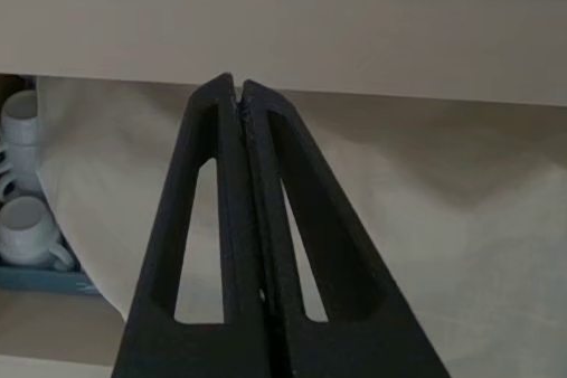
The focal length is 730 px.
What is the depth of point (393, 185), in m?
0.673
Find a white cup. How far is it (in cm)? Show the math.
Location: (27, 233)
Endpoints: (9, 201), (42, 266)
Span in pixels = √((42 - 9)² + (266 - 201)²) = 73 px
True span ≈ 8.0 cm
Depth = focal length × true span / span in pixels = 730 × 8.0 / 73 = 80.0 cm
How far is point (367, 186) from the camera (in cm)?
67.6
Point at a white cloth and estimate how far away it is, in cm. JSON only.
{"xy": [564, 221], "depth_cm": 65.5}
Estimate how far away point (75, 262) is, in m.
0.817
